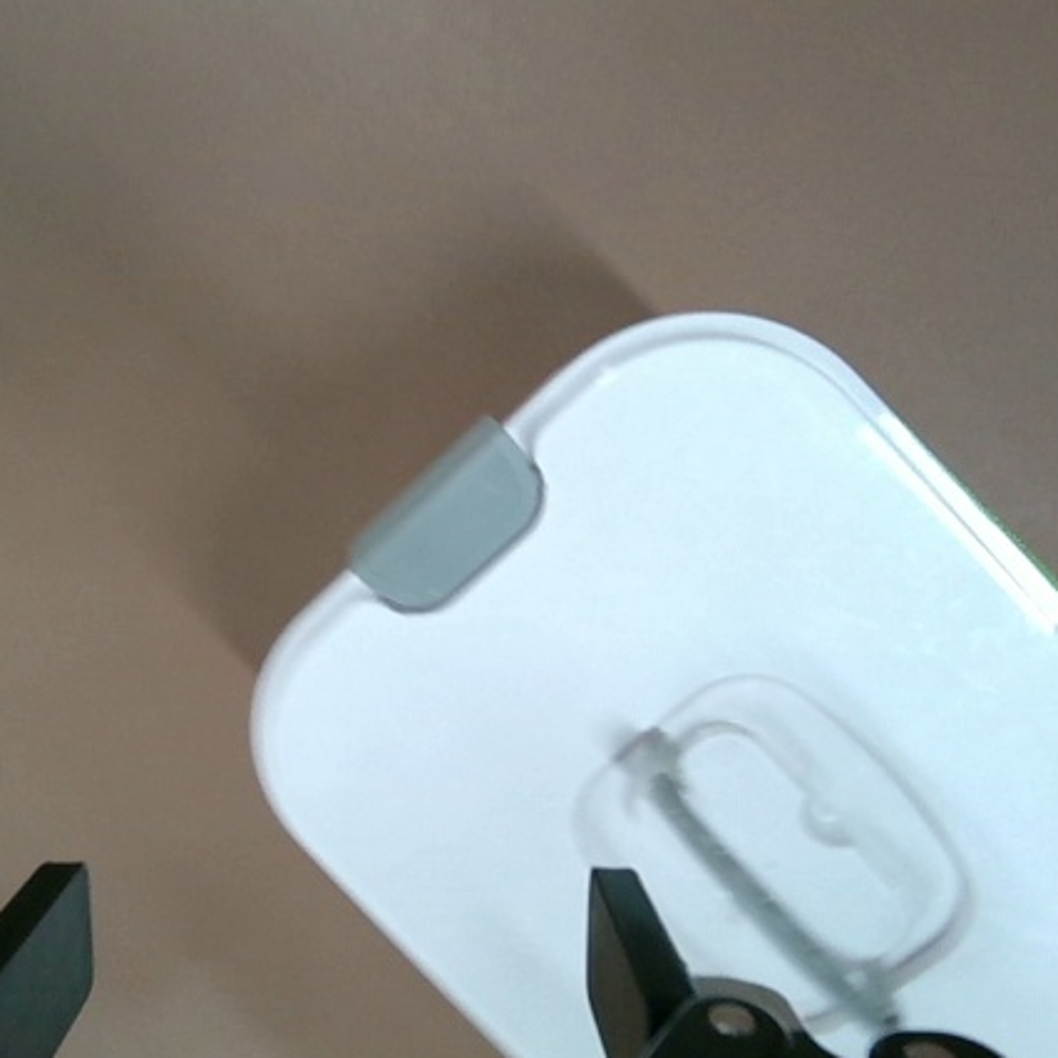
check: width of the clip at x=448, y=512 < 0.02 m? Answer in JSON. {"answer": false}
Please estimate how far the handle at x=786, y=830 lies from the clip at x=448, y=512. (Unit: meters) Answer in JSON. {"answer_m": 0.156}
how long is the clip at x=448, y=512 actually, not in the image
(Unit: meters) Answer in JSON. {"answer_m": 0.066}
